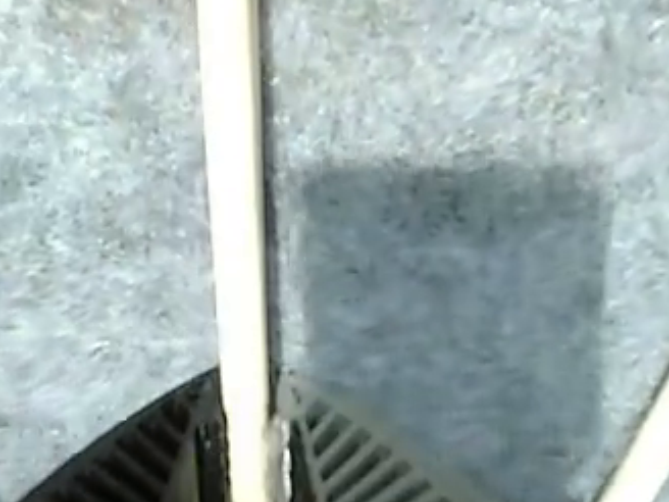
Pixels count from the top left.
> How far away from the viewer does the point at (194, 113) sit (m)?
0.136 meters
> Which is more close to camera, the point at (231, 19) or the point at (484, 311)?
the point at (231, 19)
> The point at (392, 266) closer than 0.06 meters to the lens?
no
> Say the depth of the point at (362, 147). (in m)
0.140 meters
